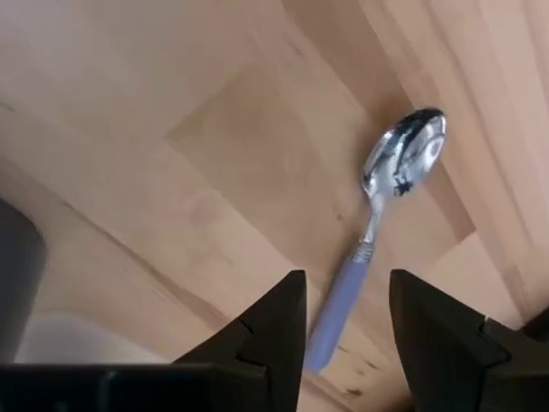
Please estimate the fingertips' distance from the lavender handle at (343,294). I need it in cm. Digits only. Answer: 10
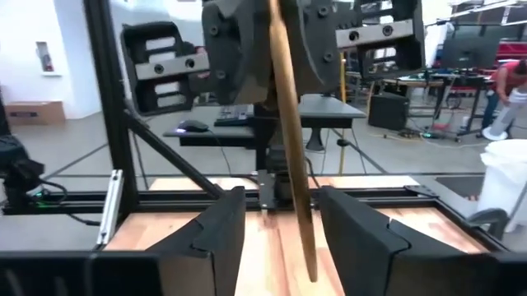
Please estimate the fingertips' distance from the spoon at (293,156). I need it in cm. Digits only. Answer: 2
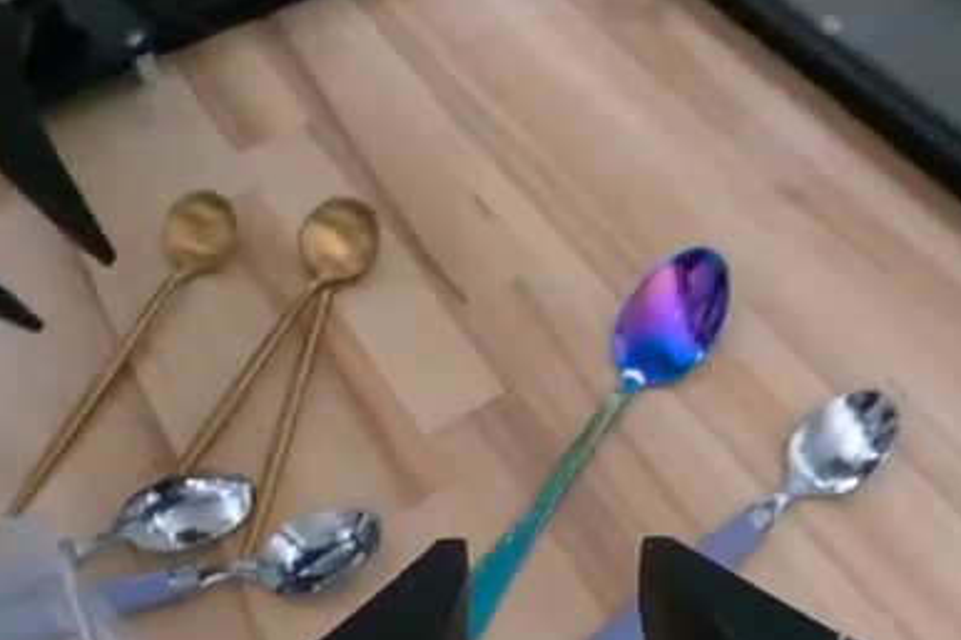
Please estimate the fingertips' distance from the rainbow spoon at (643,369). I need it in cm. Digits only. Answer: 25
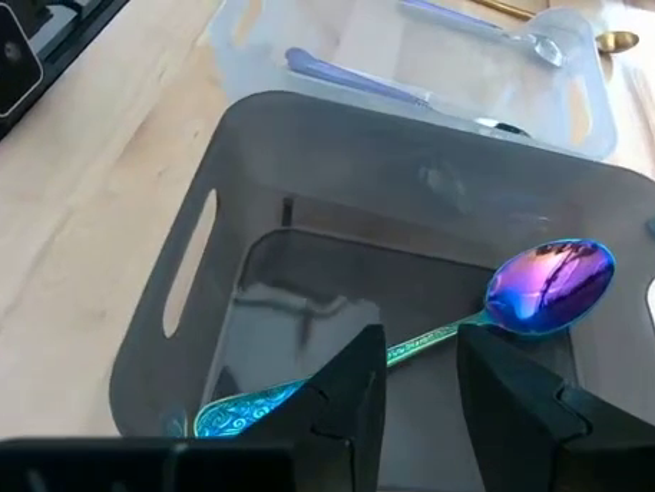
Please estimate the fingertips' distance from the iridescent purple-blue spoon at (546,284). I need it in cm. Digits only. Answer: 13
